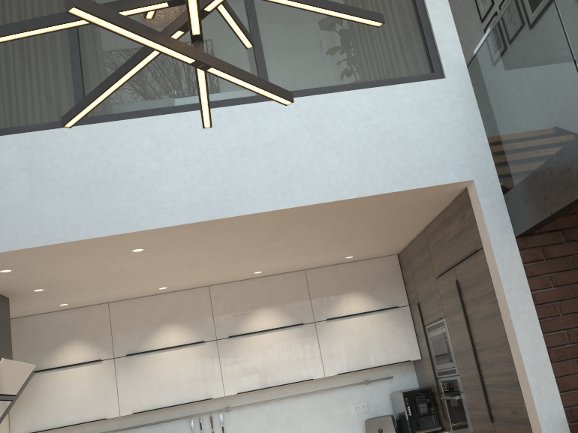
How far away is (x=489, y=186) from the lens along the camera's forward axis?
13.3 ft

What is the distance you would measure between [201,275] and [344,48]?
2165 millimetres

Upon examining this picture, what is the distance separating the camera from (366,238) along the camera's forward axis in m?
5.15

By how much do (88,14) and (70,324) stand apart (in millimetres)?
5014

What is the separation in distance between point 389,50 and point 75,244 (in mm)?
2302

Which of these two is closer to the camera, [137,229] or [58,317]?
[137,229]

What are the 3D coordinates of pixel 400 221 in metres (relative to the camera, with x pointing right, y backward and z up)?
(0.80, -4.78, -0.03)

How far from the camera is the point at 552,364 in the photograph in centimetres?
379

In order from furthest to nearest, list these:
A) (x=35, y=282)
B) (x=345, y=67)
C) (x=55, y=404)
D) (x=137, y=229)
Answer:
(x=55, y=404) > (x=35, y=282) > (x=345, y=67) > (x=137, y=229)

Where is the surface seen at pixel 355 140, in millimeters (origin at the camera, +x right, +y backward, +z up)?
(409, -4074, 467)

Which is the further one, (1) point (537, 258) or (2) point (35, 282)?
(2) point (35, 282)

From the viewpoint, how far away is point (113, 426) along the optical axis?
5798 mm

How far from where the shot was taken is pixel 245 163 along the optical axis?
3.99 m

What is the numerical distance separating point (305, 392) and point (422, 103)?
2995 millimetres

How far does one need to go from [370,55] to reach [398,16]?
1.21ft

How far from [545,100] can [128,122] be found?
2.37 metres

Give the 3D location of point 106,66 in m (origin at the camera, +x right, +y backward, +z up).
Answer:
(-1.14, -4.15, 0.94)

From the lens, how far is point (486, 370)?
4.36 m

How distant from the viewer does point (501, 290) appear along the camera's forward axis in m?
3.91

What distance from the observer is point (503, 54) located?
151 inches

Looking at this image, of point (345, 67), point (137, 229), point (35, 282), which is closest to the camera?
point (137, 229)

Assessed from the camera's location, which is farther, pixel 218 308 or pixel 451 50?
pixel 218 308

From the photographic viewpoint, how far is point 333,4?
1563 millimetres
